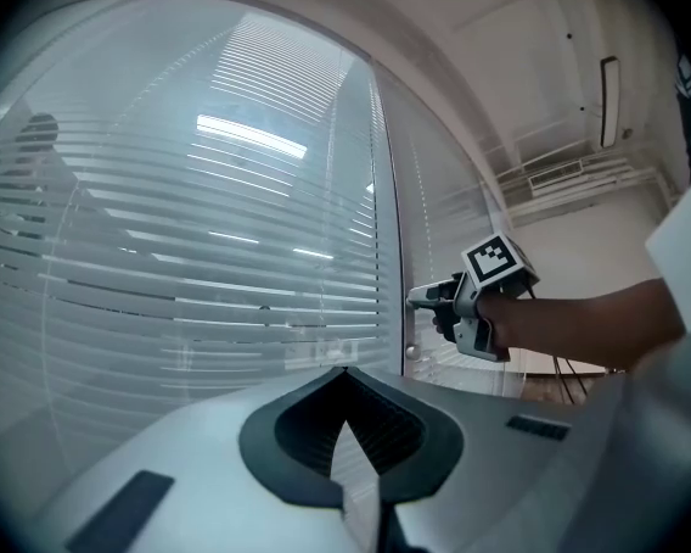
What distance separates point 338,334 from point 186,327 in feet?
0.613

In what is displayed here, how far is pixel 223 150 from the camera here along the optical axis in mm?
196

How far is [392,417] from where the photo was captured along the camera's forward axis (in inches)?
2.52

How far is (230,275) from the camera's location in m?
0.185

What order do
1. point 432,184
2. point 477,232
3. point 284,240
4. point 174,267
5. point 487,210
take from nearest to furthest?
point 174,267, point 284,240, point 432,184, point 477,232, point 487,210

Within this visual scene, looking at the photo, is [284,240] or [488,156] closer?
[284,240]

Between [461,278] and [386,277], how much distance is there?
0.137 m

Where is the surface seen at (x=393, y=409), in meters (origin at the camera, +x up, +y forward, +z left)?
(-0.054, 0.063, -0.020)

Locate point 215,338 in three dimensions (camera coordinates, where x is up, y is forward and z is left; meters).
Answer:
(-0.064, 0.164, 0.137)

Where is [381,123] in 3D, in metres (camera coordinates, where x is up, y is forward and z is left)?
(0.442, 0.440, -0.103)

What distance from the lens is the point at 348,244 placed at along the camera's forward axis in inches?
11.43

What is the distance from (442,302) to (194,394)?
1.082 ft

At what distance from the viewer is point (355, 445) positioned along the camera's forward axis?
222 millimetres

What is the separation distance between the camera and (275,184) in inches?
9.23

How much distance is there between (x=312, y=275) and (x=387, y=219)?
8.19 inches

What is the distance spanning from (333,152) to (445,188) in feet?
1.719

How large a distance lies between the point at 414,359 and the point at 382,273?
7.17 inches

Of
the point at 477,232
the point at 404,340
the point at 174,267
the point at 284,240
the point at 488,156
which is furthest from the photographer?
the point at 488,156

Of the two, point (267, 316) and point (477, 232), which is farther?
point (477, 232)

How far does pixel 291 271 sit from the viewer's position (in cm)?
22.9

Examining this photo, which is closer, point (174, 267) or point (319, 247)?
point (174, 267)

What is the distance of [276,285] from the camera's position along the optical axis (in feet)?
0.704

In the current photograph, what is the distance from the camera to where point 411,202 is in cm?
42.7
